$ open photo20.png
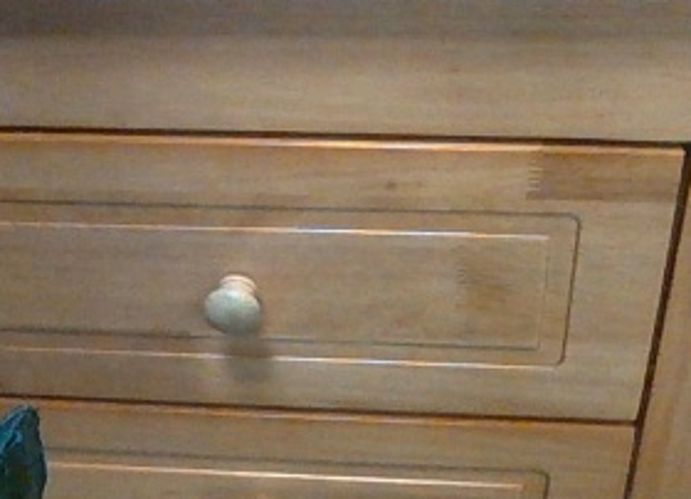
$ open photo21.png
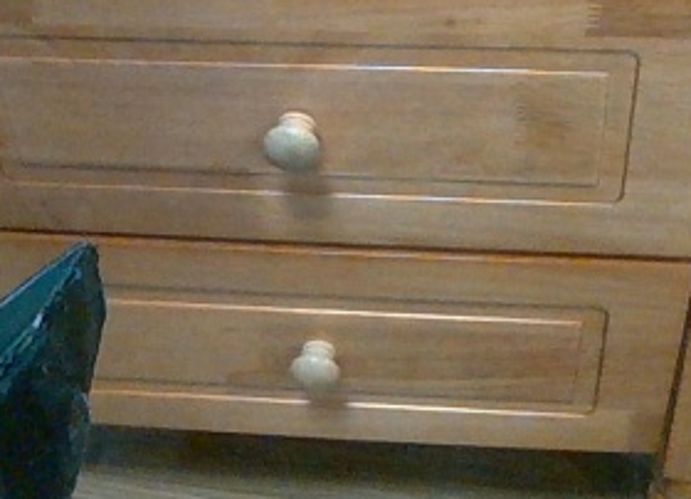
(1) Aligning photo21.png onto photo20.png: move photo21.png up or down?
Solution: down
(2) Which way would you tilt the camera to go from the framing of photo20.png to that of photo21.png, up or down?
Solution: down
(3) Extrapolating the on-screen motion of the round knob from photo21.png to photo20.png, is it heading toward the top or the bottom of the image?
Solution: the bottom
